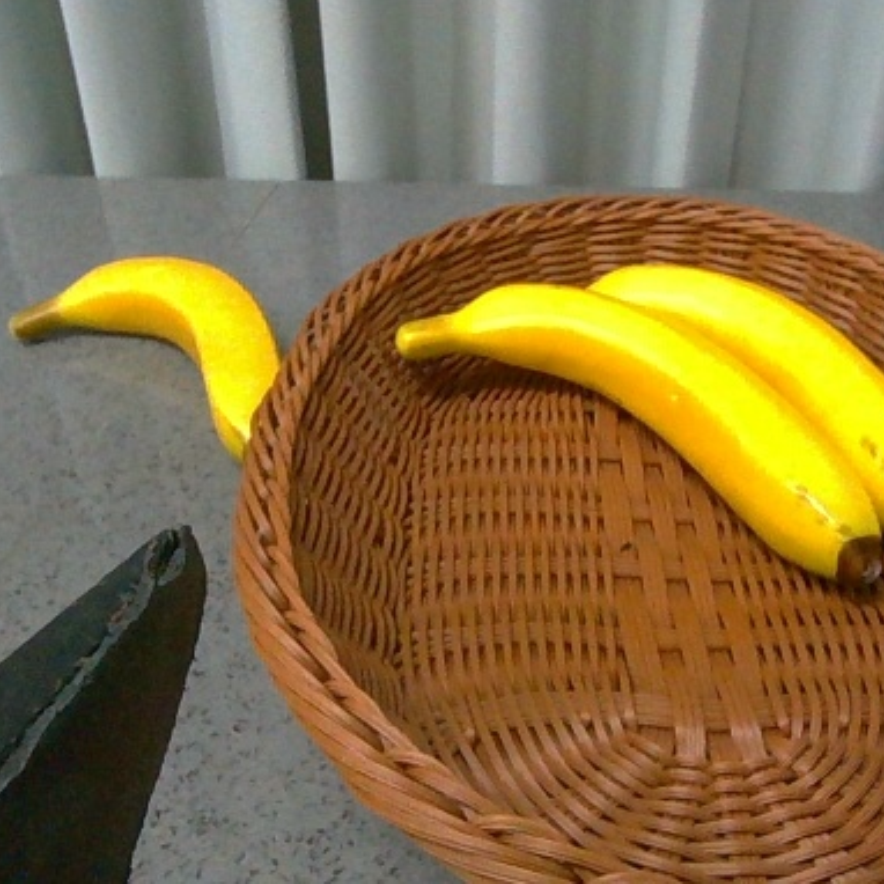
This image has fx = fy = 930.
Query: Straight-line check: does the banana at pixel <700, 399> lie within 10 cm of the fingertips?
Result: No
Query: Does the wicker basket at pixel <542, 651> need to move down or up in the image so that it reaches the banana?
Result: up
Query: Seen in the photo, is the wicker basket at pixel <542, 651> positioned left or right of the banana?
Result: left
